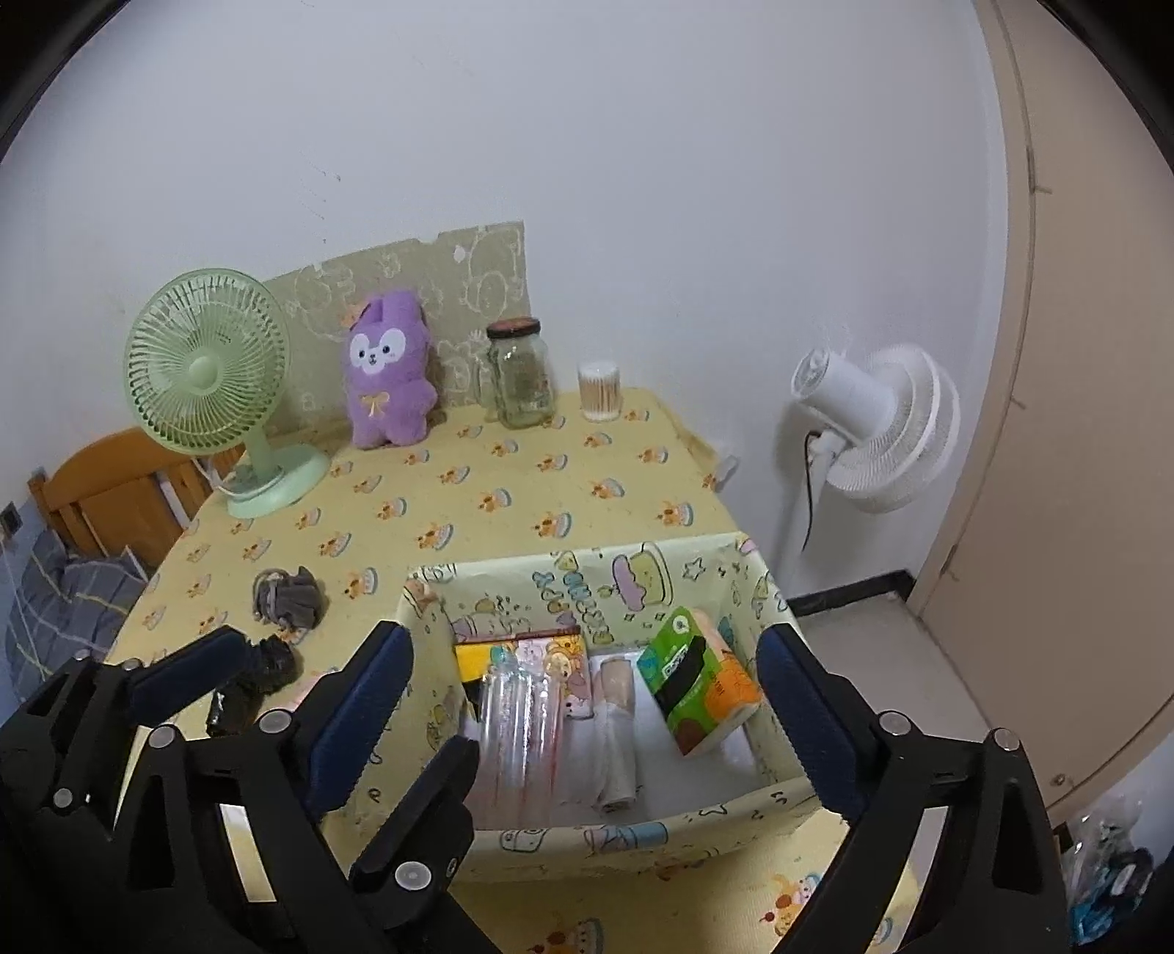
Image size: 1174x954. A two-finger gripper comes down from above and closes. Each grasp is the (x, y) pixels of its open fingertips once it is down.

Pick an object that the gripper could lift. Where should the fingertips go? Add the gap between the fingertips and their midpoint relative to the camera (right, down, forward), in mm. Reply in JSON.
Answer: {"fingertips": [[251, 626], [324, 581]], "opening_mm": 85, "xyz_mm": [-264, 90, 334]}

